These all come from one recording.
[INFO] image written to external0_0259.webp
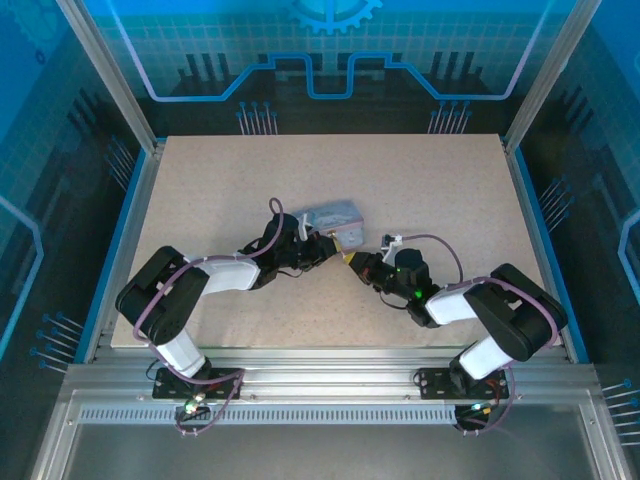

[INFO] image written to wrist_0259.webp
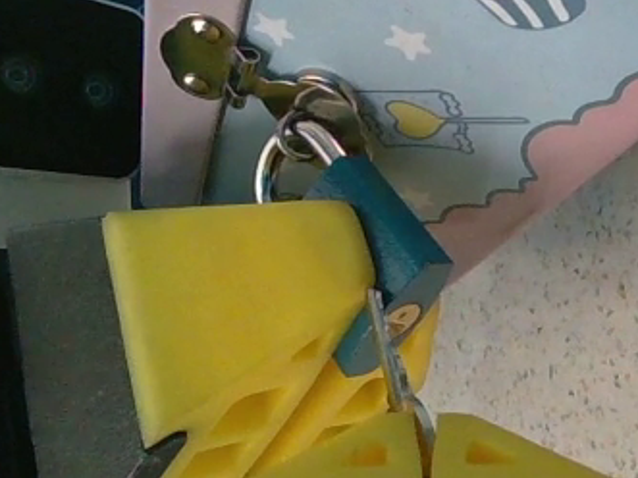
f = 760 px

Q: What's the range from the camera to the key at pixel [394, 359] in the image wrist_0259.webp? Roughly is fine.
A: 106mm.
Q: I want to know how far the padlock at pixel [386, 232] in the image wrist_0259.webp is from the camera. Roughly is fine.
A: That's 111mm.
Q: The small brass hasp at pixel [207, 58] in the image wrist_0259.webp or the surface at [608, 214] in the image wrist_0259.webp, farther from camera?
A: It's the surface at [608, 214] in the image wrist_0259.webp.
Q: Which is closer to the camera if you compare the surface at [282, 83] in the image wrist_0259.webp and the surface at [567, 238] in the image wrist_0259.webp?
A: The surface at [282, 83] in the image wrist_0259.webp, it seems.
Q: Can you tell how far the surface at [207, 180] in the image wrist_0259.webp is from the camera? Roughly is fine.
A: Its depth is about 157mm.
